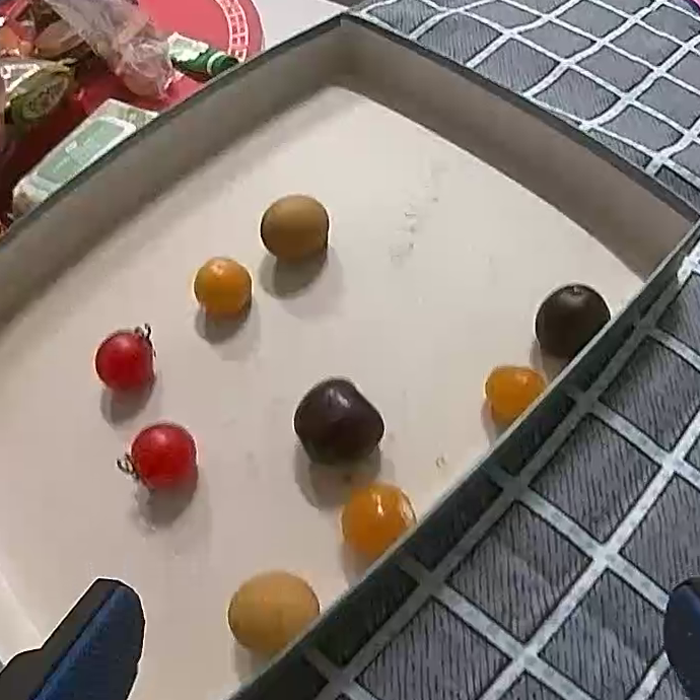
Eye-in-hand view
Operator: Depth to the dark purple fruit located at [335, 422], please.
Robot: 0.195 m
Operator: Could you tell me whether the dark purple fruit located at [335, 422] would fit into a gap 0.014 m wide? (yes/no)
Robot: No
Operator: What distance is the white tray located at [465, 202] from the camera at?
Robot: 0.256 m
Operator: So how far away from us is the orange located at [515, 386] in this picture?
Robot: 0.205 m
